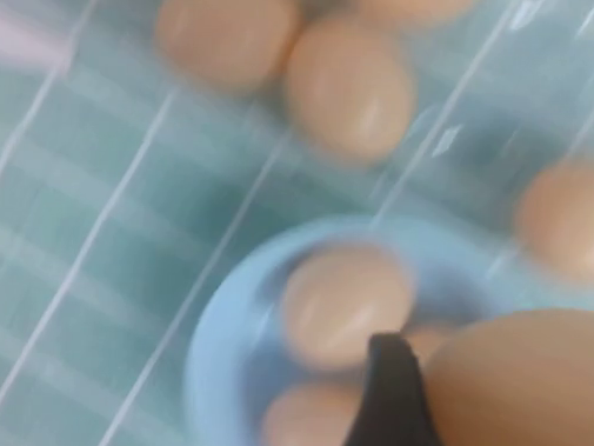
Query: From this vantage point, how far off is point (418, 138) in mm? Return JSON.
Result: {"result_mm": 275}
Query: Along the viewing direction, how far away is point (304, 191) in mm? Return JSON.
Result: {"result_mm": 280}
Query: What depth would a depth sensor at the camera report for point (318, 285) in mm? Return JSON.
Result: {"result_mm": 242}
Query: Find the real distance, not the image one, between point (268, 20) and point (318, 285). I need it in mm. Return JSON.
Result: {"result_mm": 92}
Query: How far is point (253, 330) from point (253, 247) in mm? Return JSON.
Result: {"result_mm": 33}
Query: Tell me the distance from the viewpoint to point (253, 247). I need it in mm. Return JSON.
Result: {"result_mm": 283}
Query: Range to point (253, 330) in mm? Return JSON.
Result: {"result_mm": 277}
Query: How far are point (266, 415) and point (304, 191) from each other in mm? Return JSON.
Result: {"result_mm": 88}
